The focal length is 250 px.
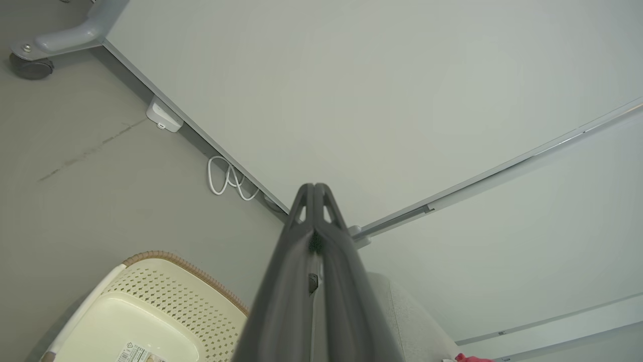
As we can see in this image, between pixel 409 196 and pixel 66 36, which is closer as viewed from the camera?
pixel 66 36

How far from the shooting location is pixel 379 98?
65.2cm

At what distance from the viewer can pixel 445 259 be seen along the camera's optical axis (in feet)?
3.373

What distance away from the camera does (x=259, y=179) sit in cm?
81.3

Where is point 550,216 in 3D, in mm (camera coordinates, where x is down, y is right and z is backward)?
(160, 841, -867)

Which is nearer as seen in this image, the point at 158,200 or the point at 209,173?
the point at 158,200

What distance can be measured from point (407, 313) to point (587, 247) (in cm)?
96.6

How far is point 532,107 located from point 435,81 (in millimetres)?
291

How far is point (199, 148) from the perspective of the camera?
78.1 centimetres

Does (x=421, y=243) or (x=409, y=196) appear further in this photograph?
(x=421, y=243)

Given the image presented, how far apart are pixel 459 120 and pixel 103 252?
2.905 ft

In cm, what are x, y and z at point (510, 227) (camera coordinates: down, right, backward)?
(20.5, 71.1, -90.6)

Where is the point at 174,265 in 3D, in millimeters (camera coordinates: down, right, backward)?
(155, -246, -401)

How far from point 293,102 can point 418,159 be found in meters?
0.414

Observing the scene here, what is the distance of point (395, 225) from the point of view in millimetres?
923

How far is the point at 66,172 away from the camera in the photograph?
45.0cm

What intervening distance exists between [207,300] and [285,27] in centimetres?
60.0

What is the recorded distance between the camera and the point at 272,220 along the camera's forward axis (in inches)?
35.61

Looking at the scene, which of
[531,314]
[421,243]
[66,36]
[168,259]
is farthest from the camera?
[531,314]

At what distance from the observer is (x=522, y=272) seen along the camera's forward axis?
106.5cm

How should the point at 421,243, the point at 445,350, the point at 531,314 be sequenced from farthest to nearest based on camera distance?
the point at 531,314
the point at 421,243
the point at 445,350

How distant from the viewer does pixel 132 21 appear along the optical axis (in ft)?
1.824

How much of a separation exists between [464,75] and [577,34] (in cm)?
26.9
